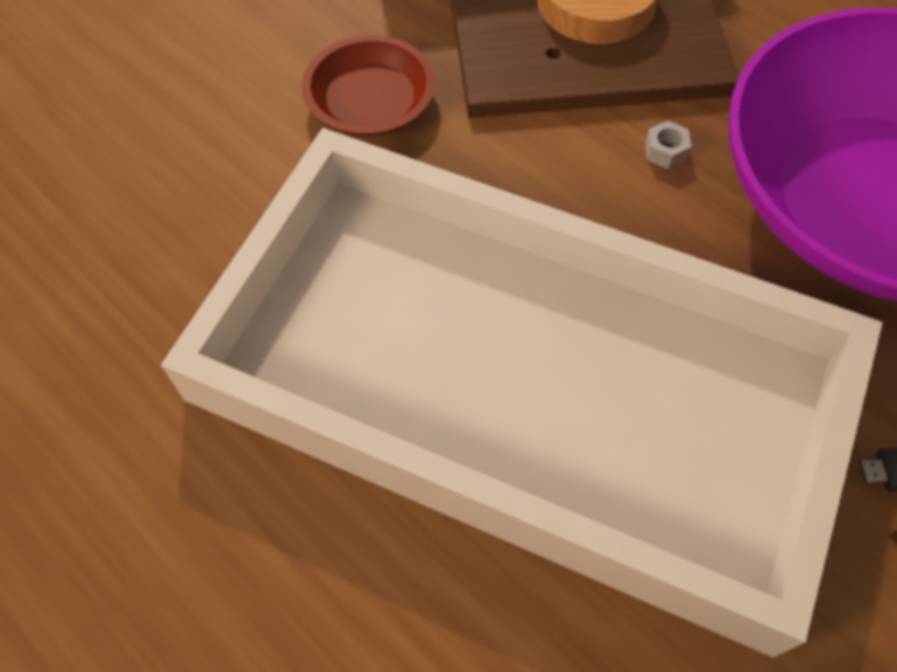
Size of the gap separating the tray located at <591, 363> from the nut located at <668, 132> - 58 millimetres
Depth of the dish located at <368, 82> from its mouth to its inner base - 8 millimetres
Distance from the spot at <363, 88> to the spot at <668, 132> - 130 millimetres
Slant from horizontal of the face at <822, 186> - 0°
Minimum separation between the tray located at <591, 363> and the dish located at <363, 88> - 16 millimetres
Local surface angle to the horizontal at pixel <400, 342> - 0°
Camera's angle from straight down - 29°
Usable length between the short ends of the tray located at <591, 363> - 193 millimetres
